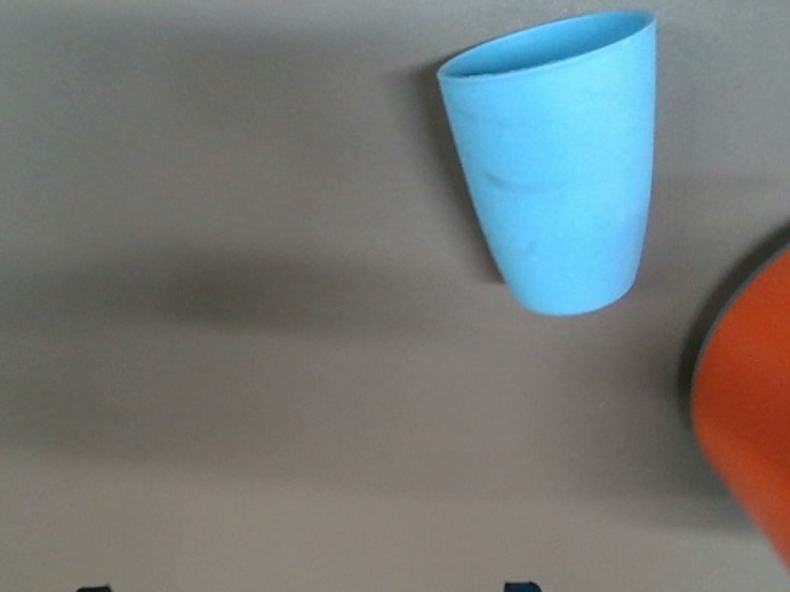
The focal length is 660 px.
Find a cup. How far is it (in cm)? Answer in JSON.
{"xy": [548, 103], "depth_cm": 22.0}
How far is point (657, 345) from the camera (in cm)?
32.9
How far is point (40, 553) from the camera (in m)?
0.44
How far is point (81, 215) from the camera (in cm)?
32.0
